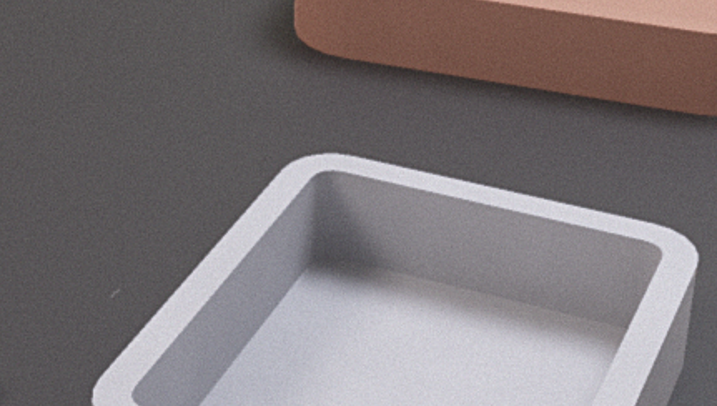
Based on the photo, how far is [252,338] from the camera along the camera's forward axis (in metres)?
0.430

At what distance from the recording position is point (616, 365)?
38.4 cm

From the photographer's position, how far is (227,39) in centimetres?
57.1

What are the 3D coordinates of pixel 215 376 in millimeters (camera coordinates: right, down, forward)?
(-32, 39, 414)

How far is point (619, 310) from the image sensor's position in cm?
43.7

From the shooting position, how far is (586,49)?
0.537 meters

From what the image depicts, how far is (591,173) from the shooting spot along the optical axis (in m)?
0.506

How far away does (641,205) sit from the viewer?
0.493 meters

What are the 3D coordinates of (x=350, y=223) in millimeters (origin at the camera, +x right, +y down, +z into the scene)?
(-2, 5, 455)

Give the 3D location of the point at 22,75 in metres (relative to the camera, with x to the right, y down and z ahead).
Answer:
(-0.101, -0.038, 0.546)

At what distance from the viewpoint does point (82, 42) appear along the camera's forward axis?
0.566 meters

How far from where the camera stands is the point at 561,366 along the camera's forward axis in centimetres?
42.5
